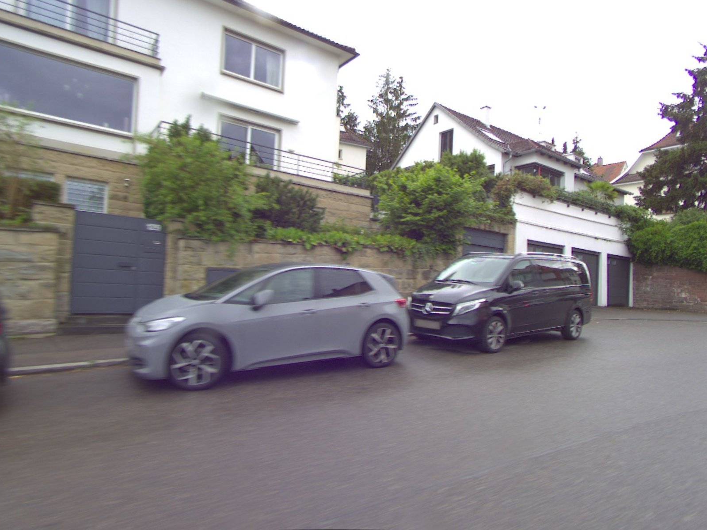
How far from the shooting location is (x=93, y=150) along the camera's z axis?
12.6 m

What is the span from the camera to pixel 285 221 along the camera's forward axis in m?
11.7

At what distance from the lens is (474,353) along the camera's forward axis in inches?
309

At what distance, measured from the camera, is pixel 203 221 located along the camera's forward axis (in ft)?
32.1

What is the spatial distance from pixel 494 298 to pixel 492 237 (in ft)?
27.6

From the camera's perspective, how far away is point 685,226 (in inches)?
789

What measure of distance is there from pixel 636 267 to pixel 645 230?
2058mm

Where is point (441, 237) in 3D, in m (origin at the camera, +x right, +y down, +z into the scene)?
(2.83, -0.85, 14.18)

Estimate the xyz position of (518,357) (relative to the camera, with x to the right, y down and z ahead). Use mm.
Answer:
(2817, 1526, 7545)

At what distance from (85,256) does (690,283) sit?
23.6 meters

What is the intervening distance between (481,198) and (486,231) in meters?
1.20

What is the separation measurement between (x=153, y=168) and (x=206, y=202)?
50.6 inches

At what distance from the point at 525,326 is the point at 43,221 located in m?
9.67

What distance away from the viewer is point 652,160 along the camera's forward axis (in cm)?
2571

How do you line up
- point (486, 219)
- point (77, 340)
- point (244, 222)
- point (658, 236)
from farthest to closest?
1. point (658, 236)
2. point (486, 219)
3. point (244, 222)
4. point (77, 340)

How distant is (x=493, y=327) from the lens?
27.0ft

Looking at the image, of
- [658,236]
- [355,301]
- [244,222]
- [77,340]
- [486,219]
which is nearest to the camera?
[355,301]

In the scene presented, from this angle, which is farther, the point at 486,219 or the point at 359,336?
the point at 486,219

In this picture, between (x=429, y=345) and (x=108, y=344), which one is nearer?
(x=108, y=344)

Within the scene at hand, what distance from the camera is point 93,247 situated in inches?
336

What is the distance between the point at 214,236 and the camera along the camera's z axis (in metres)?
9.58

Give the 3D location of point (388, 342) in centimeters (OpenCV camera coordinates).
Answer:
(55, 119, 694)

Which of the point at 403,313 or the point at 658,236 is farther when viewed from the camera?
the point at 658,236
